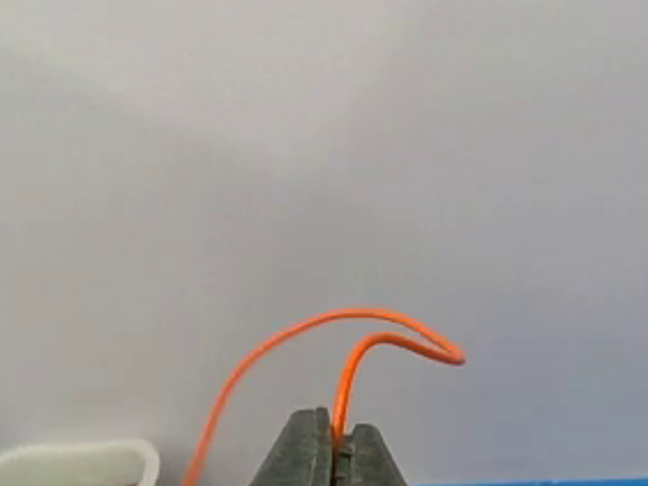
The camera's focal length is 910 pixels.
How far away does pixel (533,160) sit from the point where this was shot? 75.8 centimeters
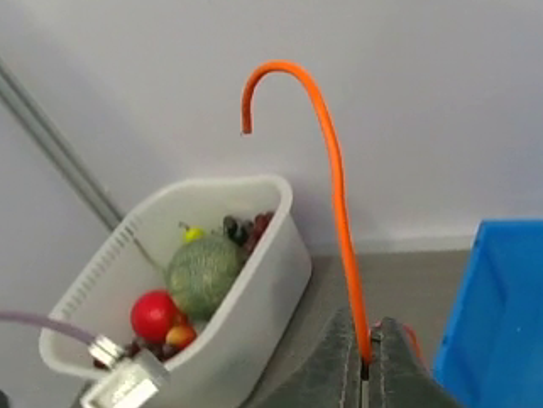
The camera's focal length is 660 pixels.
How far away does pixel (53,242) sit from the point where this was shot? 108.1 centimeters
